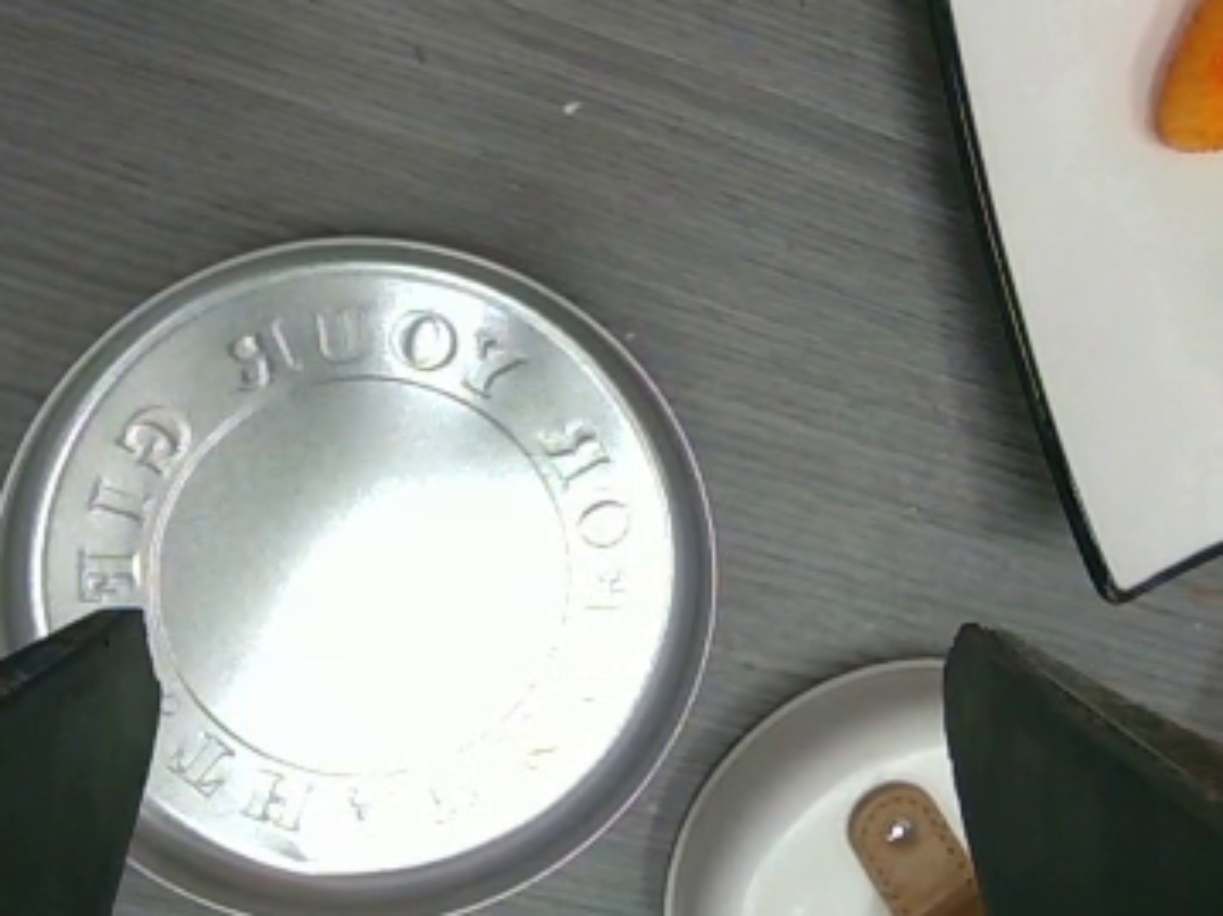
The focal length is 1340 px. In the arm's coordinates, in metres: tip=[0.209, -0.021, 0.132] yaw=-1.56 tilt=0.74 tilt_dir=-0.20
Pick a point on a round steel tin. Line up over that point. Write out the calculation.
Round steel tin: at (396, 502)
Where the gripper would land: (440, 479)
Gap right in the picture ≈ -0.009 m
Gap up in the picture ≈ -0.005 m
Picture right, in the arm's axes = (cos(yaw), sin(yaw)) = (cos(-1.56), sin(-1.56)) = (0.011, -1.000)
Picture up, in the arm's axes = (-sin(yaw), cos(yaw)) = (1.000, 0.011)
Move = gap right × picture right + gap up × picture up = -0.009 × (0.011, -1.000) + (-0.005) × (1.000, 0.011) = (-0.005, 0.009) m
New position = tip + move = (0.209, -0.021) + (-0.005, 0.009) = (0.204, -0.012) m
Length of the move = √((-0.005)² + 0.009²) = 0.010 m
Lined up already (within 0.02 m)? 0.010 < 0.02, so yes
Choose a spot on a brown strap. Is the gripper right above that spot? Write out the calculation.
Brown strap: at (911, 853)
Where the gripper would land: (440, 479)
Gap right in the picture ≈ 0.092 m
Gap up in the picture ≈ -0.075 m
Picture right, in the arm's axes = (cos(yaw), sin(yaw)) = (cos(-1.56), sin(-1.56)) = (0.011, -1.000)
Picture up, in the arm's axes = (-sin(yaw), cos(yaw)) = (1.000, 0.011)
Move = gap right × picture right + gap up × picture up = 0.092 × (0.011, -1.000) + (-0.075) × (1.000, 0.011) = (-0.074, -0.093) m
New position = tip + move = (0.209, -0.021) + (-0.074, -0.093) = (0.135, -0.114) m
Length of the move = √((-0.074)² + (-0.093)²) = 0.119 m
Lined up (within 0.02 m)? 0.119 ≥ 0.02, so no
